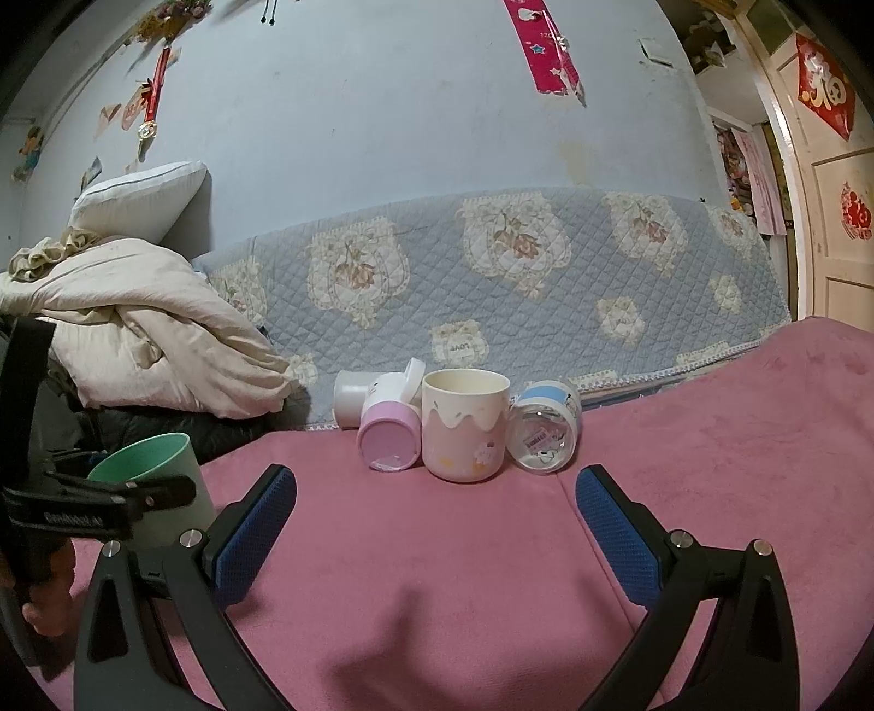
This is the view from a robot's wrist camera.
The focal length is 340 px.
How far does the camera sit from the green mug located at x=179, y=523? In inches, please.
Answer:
Depth: 5.5 inches.
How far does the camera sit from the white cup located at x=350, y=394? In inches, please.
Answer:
Depth: 16.4 inches.
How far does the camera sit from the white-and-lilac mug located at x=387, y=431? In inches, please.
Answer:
Depth: 12.5 inches.
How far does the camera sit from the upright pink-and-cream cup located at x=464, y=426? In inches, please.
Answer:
Depth: 11.2 inches.
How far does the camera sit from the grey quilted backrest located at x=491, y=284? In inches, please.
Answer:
Depth: 21.8 inches.
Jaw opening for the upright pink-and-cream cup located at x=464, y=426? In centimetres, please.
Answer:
It's about 7.6 centimetres across.
